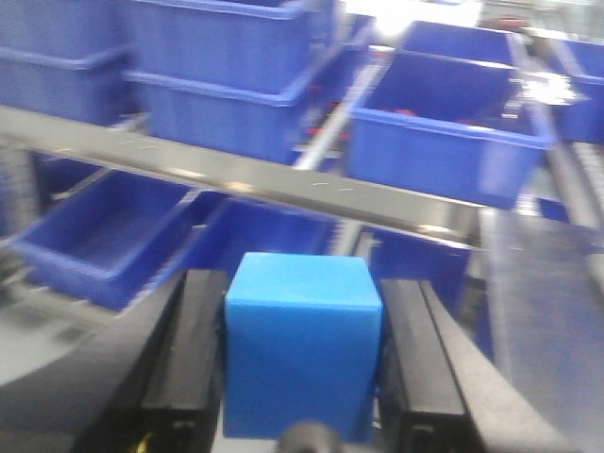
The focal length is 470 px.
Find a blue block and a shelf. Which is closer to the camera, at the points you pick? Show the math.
Blue block: at (303, 343), depth ~ 10.6 cm
Shelf: at (236, 179), depth ~ 93.1 cm
Comparison: 10.6 < 93.1
Closer: blue block
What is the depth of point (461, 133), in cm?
80.1
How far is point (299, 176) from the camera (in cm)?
87.8
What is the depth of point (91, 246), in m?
1.608
